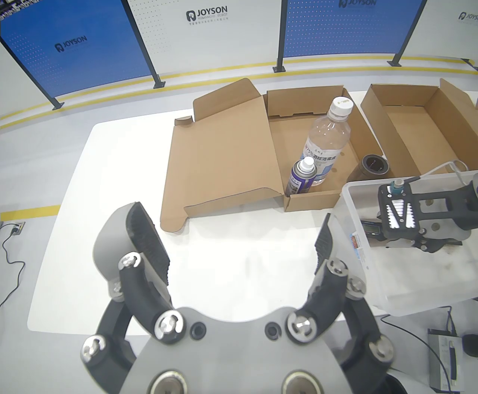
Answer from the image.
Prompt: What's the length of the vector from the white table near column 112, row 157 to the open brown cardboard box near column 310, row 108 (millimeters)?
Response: 581

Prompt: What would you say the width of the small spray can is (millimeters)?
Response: 42

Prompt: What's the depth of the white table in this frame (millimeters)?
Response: 506

